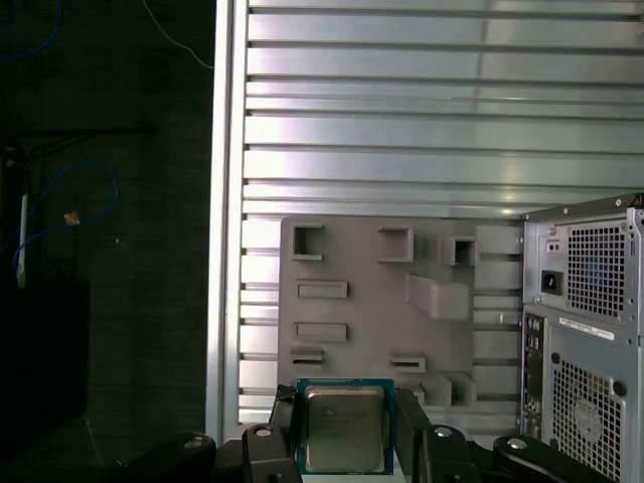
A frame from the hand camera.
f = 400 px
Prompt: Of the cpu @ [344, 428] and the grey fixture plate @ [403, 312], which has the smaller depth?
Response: It's the cpu.

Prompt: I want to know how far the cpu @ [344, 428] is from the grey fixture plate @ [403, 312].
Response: Roughly 310 millimeters.

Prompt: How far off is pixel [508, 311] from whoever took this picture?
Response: I'd estimate 449 millimeters.

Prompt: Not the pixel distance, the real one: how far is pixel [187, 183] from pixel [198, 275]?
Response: It comes to 303 millimeters.

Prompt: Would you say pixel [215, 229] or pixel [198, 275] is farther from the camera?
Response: Farther: pixel [198, 275]

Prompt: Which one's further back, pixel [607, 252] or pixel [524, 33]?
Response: That's pixel [524, 33].

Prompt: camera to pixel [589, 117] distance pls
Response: Looks like 450 millimeters.

